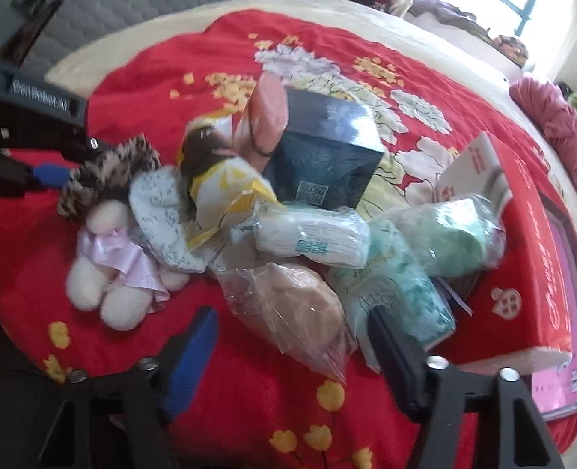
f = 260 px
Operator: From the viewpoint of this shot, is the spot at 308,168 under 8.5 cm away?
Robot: nope
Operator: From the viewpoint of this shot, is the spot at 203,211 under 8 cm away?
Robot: nope
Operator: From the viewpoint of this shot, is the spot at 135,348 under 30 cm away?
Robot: yep
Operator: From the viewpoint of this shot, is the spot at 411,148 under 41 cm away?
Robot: yep
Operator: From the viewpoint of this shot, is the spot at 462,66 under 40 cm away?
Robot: nope
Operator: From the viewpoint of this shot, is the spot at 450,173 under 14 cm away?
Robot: nope
